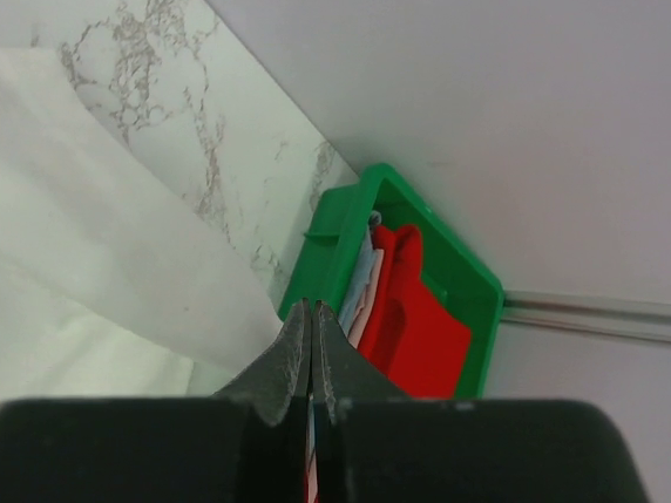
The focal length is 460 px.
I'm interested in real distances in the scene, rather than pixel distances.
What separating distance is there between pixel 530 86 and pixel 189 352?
255 mm

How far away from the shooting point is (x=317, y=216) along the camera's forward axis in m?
0.357

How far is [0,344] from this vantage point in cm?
21.1

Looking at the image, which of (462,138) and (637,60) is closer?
(637,60)

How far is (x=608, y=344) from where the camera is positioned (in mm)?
433

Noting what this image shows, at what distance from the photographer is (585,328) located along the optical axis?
441 mm

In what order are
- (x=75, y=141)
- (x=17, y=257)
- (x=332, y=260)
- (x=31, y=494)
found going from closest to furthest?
(x=31, y=494) → (x=17, y=257) → (x=75, y=141) → (x=332, y=260)

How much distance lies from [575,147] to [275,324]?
22.9cm

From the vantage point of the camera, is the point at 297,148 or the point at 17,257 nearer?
the point at 17,257

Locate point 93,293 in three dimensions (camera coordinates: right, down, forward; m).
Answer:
(-0.132, 0.023, 0.243)

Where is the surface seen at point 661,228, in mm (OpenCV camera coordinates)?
(225, -16, 323)

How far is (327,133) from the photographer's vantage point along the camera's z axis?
364mm

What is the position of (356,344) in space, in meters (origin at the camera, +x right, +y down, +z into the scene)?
(0.013, 0.059, 0.292)

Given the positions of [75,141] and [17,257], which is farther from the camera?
[75,141]

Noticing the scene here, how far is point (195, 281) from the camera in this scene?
286mm

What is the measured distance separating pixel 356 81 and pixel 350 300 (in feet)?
0.476

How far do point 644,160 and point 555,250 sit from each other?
0.419 feet

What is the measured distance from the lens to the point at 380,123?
33.3 centimetres

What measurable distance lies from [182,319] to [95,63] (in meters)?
0.153

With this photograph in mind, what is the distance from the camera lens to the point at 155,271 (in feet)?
0.884

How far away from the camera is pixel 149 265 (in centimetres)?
26.7

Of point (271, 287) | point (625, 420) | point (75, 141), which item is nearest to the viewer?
point (75, 141)

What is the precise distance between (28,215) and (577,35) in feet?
0.934
